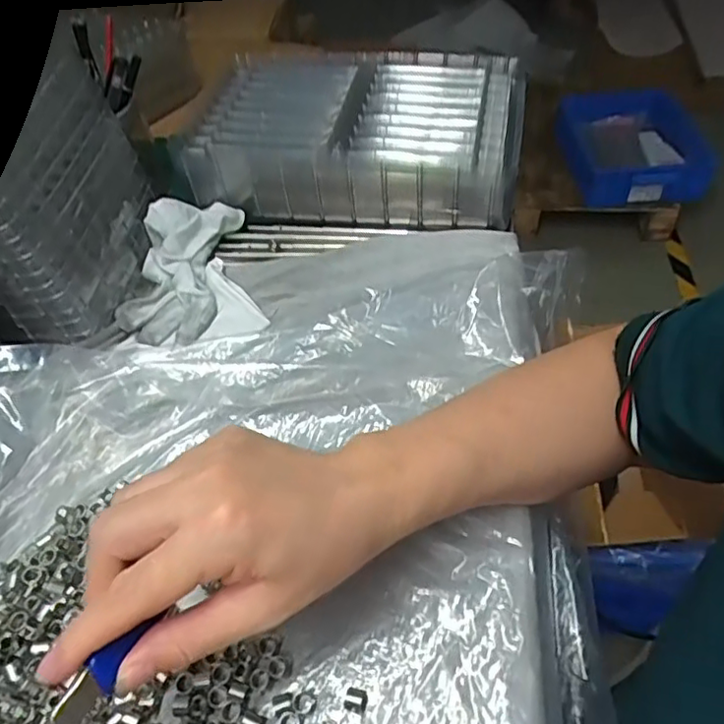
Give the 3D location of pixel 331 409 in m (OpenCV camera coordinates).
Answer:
(-0.020, 0.032, 0.400)

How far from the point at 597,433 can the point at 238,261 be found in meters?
0.317

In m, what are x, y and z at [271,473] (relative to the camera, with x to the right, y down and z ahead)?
(-0.037, 0.046, 0.248)

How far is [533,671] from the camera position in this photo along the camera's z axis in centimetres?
28.8

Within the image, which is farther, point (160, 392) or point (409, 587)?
point (160, 392)

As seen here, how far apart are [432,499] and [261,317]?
0.765 feet

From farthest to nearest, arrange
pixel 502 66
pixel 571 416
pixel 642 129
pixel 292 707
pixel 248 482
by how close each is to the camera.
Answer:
1. pixel 642 129
2. pixel 502 66
3. pixel 571 416
4. pixel 292 707
5. pixel 248 482

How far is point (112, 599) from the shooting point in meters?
0.215

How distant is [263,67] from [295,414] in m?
0.374

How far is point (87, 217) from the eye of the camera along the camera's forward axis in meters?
0.428

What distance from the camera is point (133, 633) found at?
8.62 inches

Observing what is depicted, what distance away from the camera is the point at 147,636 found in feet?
0.723

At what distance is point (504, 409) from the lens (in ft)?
1.061

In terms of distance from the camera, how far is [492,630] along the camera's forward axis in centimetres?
30.2

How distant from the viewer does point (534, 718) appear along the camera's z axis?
0.275m

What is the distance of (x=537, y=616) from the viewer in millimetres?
305

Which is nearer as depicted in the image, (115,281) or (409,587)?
(409,587)

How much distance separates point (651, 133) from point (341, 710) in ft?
6.307

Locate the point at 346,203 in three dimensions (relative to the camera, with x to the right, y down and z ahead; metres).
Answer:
(-0.013, -0.135, 0.510)

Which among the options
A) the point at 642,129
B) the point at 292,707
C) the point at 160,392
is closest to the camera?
the point at 292,707

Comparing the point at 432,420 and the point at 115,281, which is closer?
the point at 432,420

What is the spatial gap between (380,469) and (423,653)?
0.343 ft

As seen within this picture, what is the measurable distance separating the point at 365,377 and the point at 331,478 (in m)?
0.149
